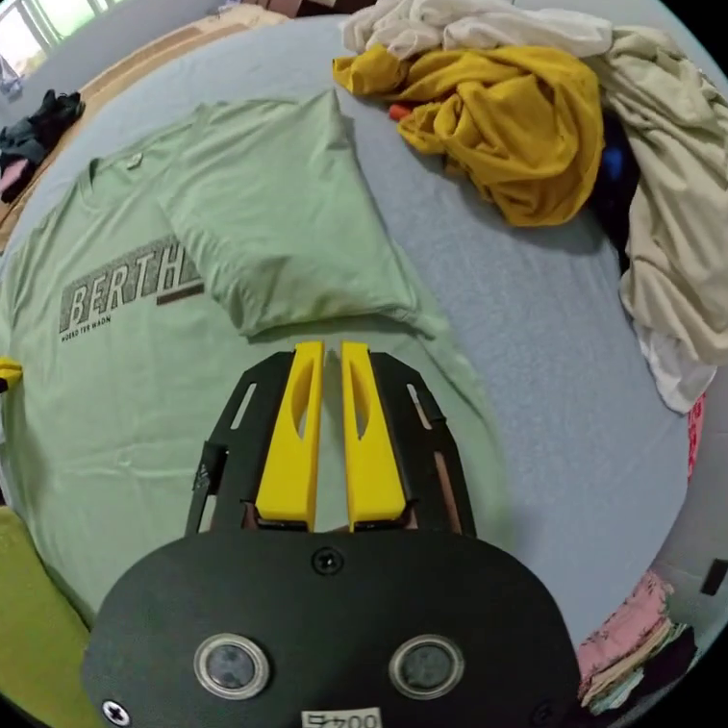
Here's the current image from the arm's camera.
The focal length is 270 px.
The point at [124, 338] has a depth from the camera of 22.1 cm.
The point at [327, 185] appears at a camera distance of 25.2 cm.
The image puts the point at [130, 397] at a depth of 21.4 cm.
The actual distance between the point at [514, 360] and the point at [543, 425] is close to 7.7 cm.
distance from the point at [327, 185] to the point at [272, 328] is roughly 16.8 cm
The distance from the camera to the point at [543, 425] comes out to 24.8 cm.
